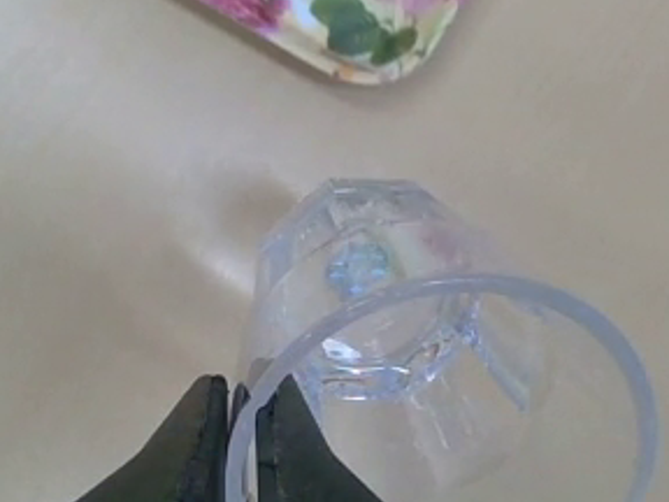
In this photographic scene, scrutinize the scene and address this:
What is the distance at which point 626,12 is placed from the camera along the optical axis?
0.304m

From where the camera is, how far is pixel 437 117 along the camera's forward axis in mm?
290

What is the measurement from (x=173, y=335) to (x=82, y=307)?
2.8cm

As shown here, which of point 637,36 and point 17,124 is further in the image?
point 637,36

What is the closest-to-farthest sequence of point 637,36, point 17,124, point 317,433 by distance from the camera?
1. point 317,433
2. point 17,124
3. point 637,36

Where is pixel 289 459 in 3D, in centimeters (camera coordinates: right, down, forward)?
(-0.5, 2.4, 10.3)

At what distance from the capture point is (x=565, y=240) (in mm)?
302

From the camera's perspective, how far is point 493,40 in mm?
293

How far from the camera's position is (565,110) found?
300 millimetres

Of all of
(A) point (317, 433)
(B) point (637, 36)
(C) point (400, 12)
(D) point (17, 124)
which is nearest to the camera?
(A) point (317, 433)

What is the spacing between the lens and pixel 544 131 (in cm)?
29.9

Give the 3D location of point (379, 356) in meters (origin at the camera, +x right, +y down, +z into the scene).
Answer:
(0.011, 0.027, 0.239)

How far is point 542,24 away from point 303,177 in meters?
0.092

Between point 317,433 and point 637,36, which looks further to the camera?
point 637,36

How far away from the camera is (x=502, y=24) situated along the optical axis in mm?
294

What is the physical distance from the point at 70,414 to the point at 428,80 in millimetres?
149

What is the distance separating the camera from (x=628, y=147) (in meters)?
0.306

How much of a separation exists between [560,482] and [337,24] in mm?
154

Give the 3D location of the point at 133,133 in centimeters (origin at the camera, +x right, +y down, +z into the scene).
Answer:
(-5.9, -3.5, 26.9)

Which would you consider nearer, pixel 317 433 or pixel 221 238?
pixel 317 433

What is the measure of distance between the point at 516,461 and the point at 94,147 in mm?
156

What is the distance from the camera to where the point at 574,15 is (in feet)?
0.984

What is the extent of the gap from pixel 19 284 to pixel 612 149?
0.191 metres
